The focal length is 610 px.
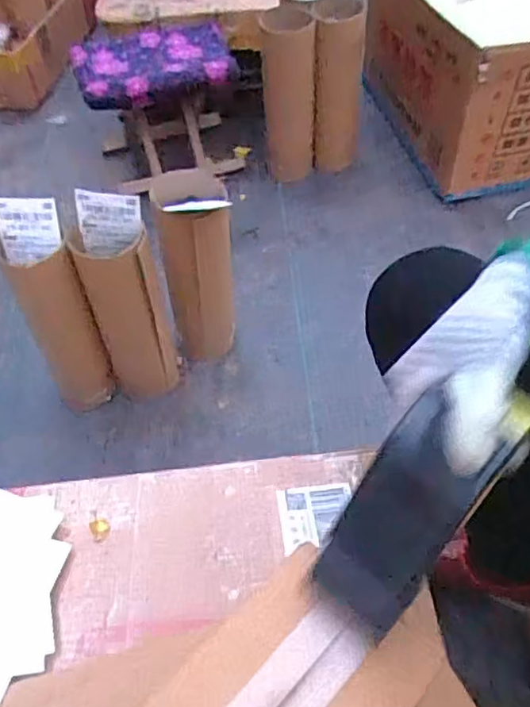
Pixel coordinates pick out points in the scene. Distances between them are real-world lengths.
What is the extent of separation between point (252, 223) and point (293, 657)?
0.965m

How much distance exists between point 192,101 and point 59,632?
1.020 meters

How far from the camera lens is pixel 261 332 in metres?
1.038

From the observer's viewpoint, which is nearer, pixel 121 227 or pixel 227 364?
pixel 121 227

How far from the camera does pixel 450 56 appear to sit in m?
1.175

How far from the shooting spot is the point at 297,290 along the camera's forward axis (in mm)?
1102

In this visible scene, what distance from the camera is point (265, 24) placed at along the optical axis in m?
1.112

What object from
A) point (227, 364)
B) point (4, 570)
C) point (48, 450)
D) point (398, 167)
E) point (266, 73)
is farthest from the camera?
point (398, 167)

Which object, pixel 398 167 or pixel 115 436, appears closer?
pixel 115 436

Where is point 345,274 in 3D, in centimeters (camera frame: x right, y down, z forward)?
(14.8, -14.2, 113.9)

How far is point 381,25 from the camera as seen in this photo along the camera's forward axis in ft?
3.675

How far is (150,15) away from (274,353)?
72.4cm

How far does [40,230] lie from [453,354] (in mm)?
595

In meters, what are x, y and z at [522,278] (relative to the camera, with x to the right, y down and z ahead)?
(0.150, -0.043, 0.358)

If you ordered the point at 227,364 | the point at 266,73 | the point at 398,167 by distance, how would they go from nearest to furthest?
the point at 227,364, the point at 266,73, the point at 398,167

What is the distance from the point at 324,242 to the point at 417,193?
1.047 feet

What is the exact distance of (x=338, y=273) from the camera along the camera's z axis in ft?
3.733

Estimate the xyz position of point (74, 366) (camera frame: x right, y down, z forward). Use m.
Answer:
(-0.278, 0.020, 0.903)

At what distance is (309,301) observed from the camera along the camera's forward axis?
109.5 cm

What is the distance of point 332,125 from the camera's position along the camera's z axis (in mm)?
1433

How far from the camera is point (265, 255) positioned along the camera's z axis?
45.26 inches

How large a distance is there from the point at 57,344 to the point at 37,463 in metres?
0.180

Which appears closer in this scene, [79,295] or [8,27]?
[79,295]
